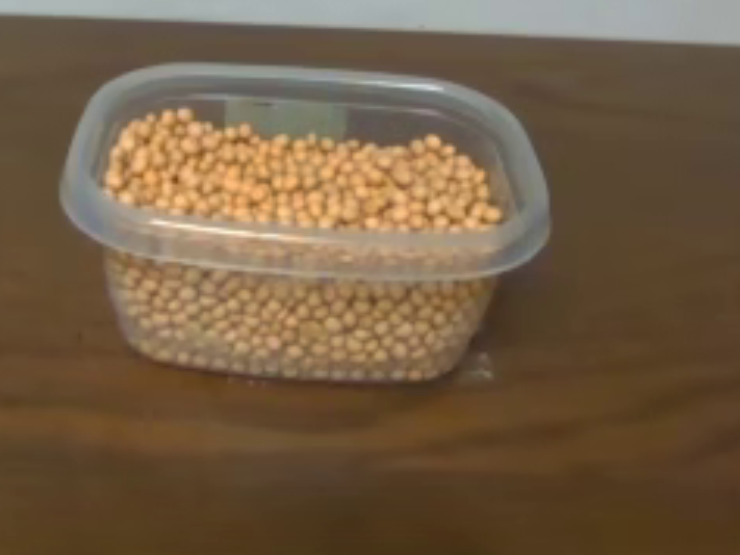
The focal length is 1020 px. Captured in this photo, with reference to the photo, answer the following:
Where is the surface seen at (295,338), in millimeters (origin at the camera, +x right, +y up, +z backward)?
(-25, -20, -336)

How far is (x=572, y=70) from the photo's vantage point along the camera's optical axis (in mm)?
589

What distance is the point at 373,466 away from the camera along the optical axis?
33.0 centimetres

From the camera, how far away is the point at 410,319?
0.333 meters

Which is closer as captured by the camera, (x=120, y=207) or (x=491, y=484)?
(x=120, y=207)

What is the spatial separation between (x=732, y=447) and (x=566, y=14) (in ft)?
1.082

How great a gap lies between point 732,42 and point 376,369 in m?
0.398

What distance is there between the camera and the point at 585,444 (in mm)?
351

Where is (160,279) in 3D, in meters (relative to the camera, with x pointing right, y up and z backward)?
(-0.067, -0.001, -0.318)

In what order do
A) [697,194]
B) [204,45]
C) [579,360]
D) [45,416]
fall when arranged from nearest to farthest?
[45,416]
[579,360]
[697,194]
[204,45]

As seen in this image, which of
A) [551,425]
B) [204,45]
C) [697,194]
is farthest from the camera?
[204,45]

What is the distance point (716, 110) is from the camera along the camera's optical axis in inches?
22.16

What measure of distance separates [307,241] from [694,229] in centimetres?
22.9

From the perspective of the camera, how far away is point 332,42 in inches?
23.02

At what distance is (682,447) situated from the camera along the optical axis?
0.356 meters

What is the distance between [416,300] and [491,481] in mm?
61

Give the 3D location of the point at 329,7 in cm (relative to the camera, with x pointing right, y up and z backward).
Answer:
(-2.4, 16.0, -59.1)

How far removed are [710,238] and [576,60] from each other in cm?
17.5

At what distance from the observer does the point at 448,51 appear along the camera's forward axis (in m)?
0.593

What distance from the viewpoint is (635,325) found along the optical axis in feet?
1.332

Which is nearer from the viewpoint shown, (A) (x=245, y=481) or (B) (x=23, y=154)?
(A) (x=245, y=481)

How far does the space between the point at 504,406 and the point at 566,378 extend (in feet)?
0.098
